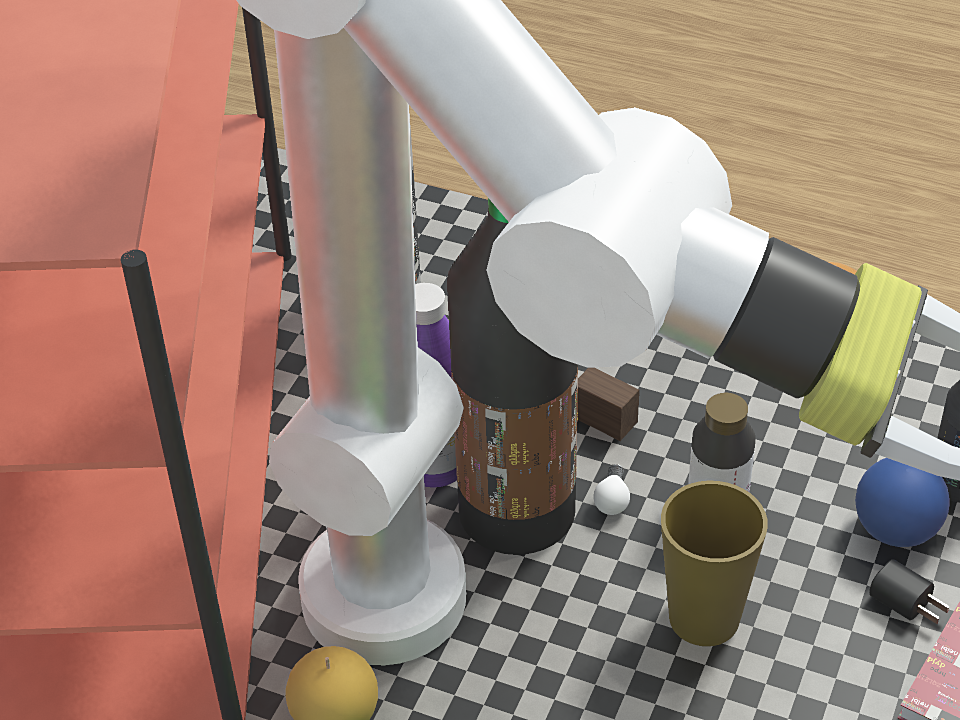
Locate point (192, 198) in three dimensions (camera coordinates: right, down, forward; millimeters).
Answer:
(-184, -103, 1157)

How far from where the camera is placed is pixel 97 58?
101.4cm

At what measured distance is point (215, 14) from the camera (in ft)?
4.280

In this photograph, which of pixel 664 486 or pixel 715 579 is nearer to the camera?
pixel 715 579

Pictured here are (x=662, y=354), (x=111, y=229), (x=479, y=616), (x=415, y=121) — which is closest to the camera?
(x=111, y=229)

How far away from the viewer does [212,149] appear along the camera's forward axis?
119.3cm

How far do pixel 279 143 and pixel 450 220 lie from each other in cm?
140.5

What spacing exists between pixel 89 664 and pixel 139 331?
423mm

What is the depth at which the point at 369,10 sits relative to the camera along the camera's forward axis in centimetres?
87.5

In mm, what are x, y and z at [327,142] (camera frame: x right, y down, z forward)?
(-81, -116, 964)

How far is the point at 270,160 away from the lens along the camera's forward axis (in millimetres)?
1490

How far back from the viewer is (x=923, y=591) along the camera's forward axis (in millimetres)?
1266

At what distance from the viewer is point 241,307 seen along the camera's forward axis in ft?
4.270

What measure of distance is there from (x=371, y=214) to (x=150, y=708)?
0.429 meters

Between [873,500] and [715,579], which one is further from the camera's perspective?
[873,500]

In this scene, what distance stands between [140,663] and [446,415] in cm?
29.1

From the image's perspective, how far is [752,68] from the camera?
120.74 inches
